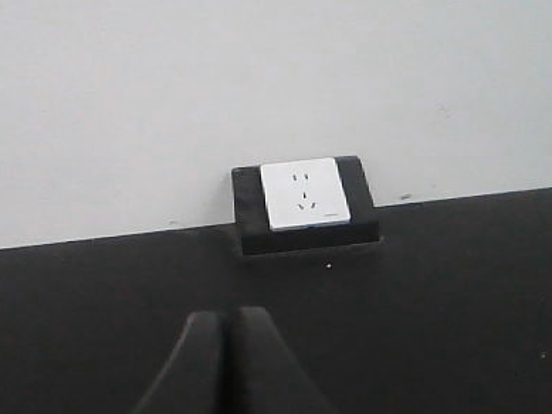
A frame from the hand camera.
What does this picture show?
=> A white power outlet is mounted on a sloped black block, with a dark surface below and a pale wall behind, and dark gripper fingers are visible at the bottom edge.
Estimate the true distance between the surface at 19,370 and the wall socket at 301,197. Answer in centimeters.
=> ~33.8 centimeters
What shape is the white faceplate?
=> Roughly square
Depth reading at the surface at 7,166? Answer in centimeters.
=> Somewhere near 75.0 centimeters.
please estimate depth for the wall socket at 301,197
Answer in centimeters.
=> About 75.9 centimeters.
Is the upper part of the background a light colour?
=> Yes, it is.
